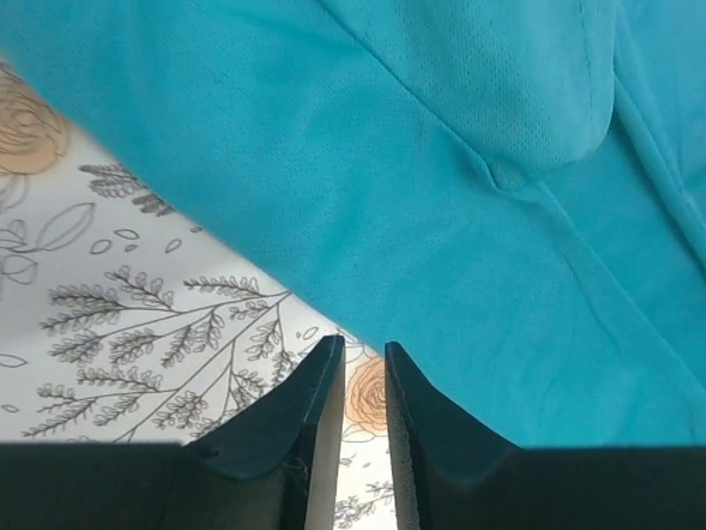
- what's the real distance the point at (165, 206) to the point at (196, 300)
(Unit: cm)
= 3.4
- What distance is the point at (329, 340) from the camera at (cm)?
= 14.2
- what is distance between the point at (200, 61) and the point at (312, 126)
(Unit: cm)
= 3.8
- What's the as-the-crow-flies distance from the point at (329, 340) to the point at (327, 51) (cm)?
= 9.1
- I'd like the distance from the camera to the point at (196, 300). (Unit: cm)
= 18.8
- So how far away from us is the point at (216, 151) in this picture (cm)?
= 17.0
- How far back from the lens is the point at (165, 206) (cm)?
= 17.5
